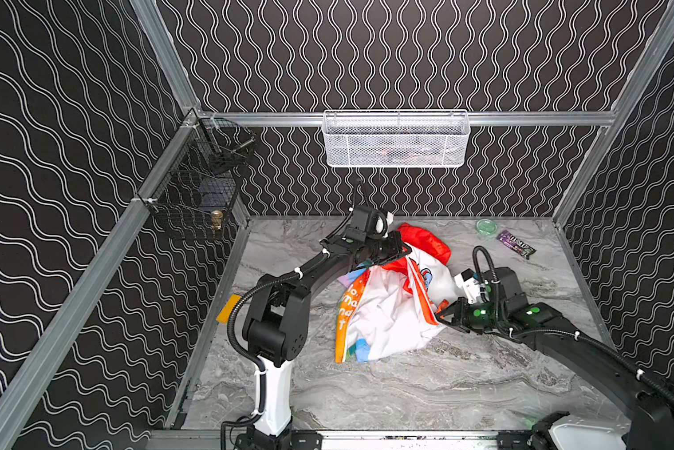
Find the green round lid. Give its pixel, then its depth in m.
(488, 229), 1.178 m
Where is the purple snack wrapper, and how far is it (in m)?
(505, 236), 1.150 m
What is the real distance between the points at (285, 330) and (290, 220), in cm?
75.1
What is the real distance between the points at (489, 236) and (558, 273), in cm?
25.0
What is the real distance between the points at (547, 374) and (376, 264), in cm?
53.4
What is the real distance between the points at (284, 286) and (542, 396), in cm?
70.4
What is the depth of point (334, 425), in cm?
79.6
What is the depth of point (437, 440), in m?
0.781
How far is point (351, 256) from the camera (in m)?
0.699
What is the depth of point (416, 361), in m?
0.890
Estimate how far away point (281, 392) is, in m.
0.613
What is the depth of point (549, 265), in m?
1.092
